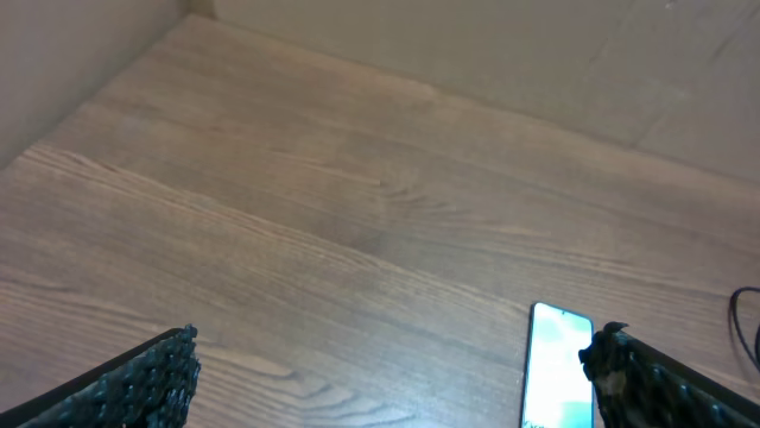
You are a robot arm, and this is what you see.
1. how do i move the hand so it points straight at the phone, left/right and up/down
A: 20 cm right / 30 cm down
B: 20 cm left / 30 cm up
C: 20 cm right / 30 cm up
D: 20 cm left / 30 cm down
A
2. How far forward until the jaws are level with the phone?
A: 41 cm
B: 22 cm
B
